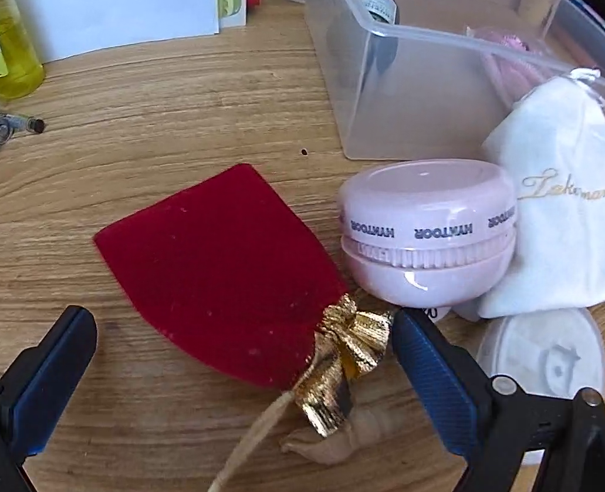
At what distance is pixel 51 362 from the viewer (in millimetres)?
73

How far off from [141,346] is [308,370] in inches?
2.36

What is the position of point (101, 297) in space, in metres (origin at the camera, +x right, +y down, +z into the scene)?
(-0.075, 0.021, 0.121)

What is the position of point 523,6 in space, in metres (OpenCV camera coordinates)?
(0.214, -0.202, 0.227)

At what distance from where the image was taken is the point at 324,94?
193mm

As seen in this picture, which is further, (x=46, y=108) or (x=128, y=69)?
(x=128, y=69)

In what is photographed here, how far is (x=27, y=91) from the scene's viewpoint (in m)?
0.17

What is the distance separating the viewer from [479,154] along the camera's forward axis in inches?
6.97

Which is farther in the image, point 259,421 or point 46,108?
point 46,108

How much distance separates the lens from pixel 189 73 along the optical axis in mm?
191

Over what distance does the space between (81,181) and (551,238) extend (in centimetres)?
19.6

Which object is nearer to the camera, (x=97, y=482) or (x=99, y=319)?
(x=97, y=482)

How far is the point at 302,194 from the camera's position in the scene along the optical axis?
0.515 feet

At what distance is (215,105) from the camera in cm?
17.8

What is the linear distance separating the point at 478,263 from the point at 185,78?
18.3cm

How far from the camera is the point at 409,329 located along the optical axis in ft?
0.34

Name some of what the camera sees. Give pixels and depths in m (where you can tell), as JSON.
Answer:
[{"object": "red velvet pouch", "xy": [221, 273]}, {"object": "white lidded jar", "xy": [540, 359]}, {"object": "pink round case", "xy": [426, 232], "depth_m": 0.091}, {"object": "gold bow", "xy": [348, 359], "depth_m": 0.106}, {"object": "white drawstring bag", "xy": [578, 208]}]

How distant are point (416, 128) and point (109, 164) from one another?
146 millimetres
